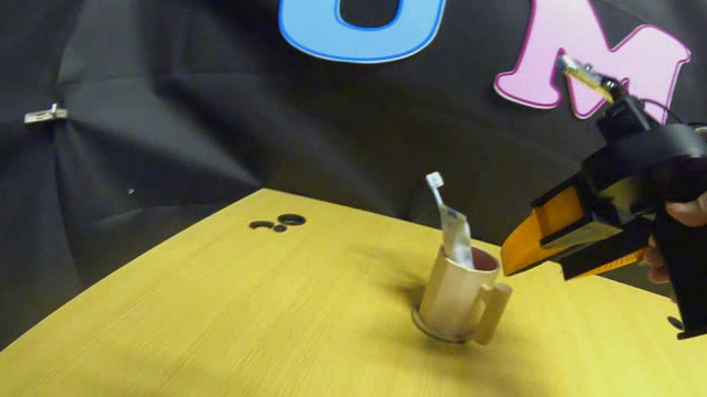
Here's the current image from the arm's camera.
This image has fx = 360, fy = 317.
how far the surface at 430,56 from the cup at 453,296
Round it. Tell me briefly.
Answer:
I'd say 0.45 metres.
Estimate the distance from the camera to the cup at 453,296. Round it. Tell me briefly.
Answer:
Close to 0.36 metres.
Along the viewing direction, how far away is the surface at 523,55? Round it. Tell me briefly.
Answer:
About 0.52 metres.
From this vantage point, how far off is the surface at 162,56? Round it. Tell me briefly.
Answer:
Depth: 0.60 metres.
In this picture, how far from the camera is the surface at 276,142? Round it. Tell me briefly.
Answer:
It's roughly 0.70 metres from the lens.
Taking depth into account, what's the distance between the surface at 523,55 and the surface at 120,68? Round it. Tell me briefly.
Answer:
It comes to 0.75 metres.
